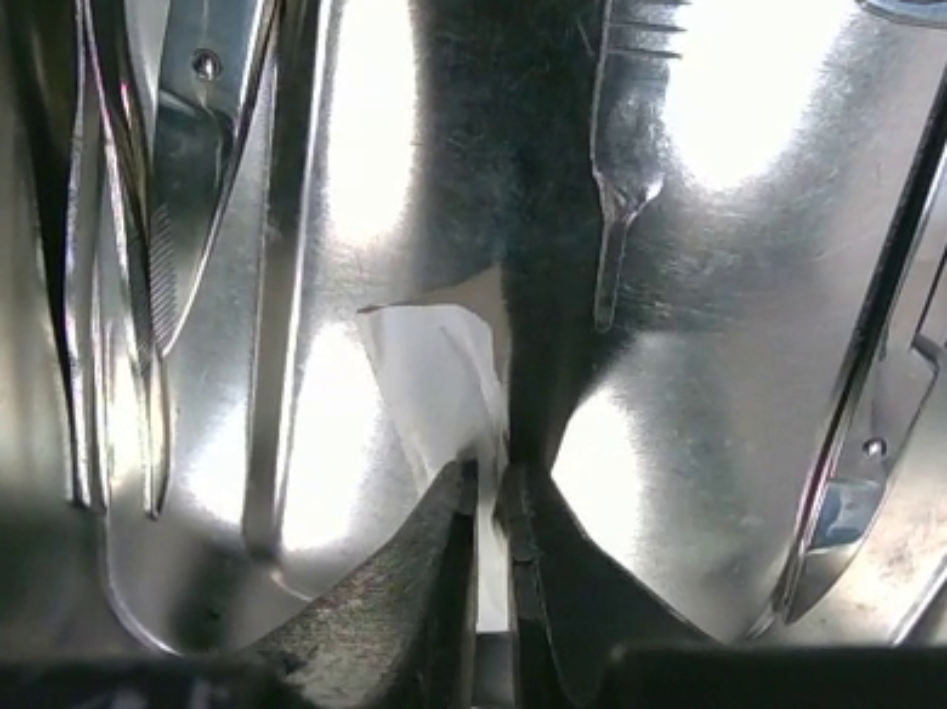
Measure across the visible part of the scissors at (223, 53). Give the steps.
True size ≈ 1.2 cm
Opposite edges: (163, 42), (261, 61)
Apparent size = sqrt((261 - 163)^2 + (61 - 42)^2) = 100 px
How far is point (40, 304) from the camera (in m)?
0.13
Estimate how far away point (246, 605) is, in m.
0.17
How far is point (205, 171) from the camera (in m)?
0.12
